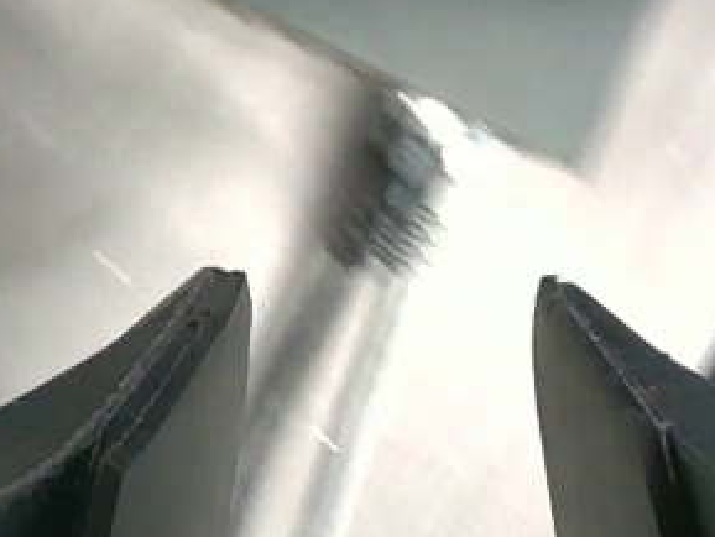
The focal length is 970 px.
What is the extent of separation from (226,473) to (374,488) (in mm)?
122

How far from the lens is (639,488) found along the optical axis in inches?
3.33

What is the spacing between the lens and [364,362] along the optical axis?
229 millimetres

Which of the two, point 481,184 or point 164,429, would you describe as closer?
point 164,429

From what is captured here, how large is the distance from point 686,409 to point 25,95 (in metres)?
0.107

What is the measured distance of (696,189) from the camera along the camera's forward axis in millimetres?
314

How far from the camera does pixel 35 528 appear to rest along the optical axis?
0.065 metres

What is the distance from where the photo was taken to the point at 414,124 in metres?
0.197

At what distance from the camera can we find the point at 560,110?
0.202 m

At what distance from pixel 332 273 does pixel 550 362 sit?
0.084 m

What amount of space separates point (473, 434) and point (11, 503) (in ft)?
0.716

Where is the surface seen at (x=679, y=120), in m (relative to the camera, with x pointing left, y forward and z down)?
(-0.098, 0.289, -0.045)

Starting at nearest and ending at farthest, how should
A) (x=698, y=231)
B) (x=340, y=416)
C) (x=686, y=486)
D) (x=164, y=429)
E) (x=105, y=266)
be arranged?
(x=686, y=486) → (x=164, y=429) → (x=105, y=266) → (x=340, y=416) → (x=698, y=231)

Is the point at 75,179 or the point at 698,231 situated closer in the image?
the point at 75,179

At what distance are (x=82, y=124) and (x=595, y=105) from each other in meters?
0.111

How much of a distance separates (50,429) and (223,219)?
0.098 meters

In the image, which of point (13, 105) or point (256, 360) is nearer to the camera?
point (13, 105)

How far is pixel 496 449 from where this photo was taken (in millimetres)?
285

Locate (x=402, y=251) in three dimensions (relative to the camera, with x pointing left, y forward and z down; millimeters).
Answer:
(-10, 217, -4)

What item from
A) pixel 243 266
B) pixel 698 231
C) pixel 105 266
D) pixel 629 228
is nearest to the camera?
pixel 105 266

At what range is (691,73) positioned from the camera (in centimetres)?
28.5

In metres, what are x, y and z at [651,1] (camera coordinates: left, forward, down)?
(-0.066, 0.209, -0.059)

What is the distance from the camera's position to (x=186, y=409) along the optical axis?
0.349ft
